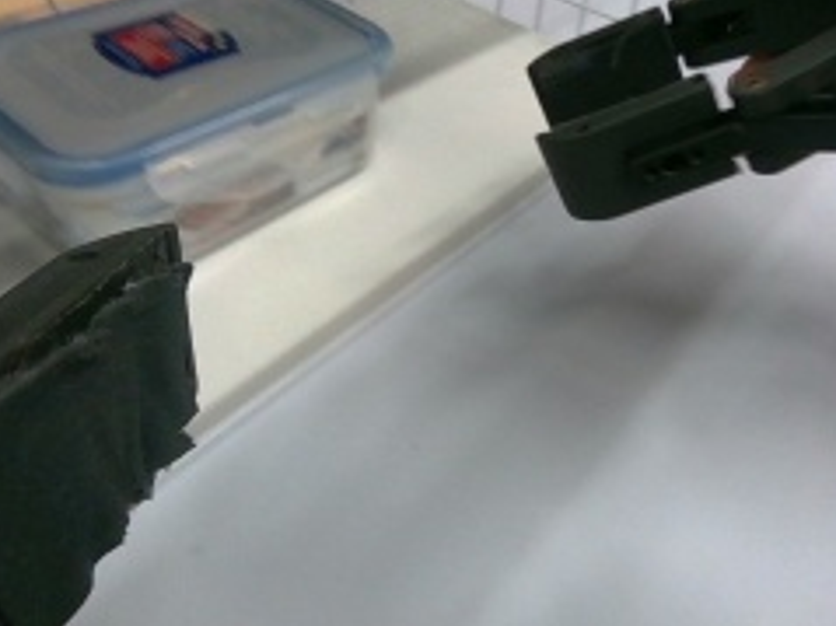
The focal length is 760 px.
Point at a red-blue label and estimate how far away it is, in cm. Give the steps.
Location: (166, 43)
Endpoints: (111, 60), (218, 28)
Apparent size = sqrt((218 - 111)^2 + (60 - 28)^2) = 112 px
True size: about 3.6 cm
Depth = focal length * true size / apparent size = 760 * 3.6 / 112 = 24.4 cm
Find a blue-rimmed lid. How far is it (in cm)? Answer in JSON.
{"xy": [106, 82], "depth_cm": 22.1}
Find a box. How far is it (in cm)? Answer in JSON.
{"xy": [173, 103], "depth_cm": 21.8}
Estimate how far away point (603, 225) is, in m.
0.305
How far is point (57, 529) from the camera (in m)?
0.064
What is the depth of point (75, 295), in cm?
7.0
